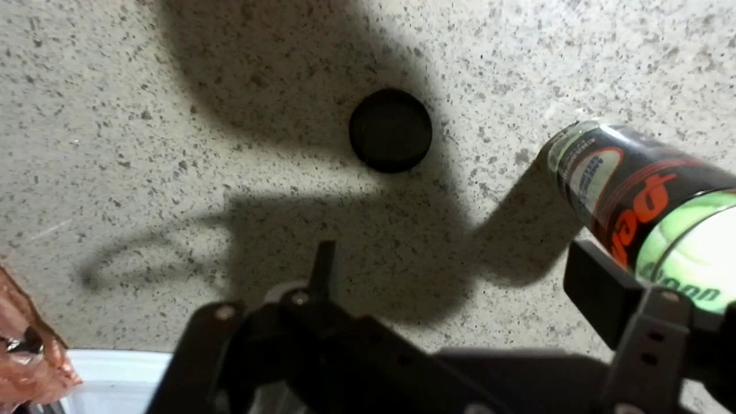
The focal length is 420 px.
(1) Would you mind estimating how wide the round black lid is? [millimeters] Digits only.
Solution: 79
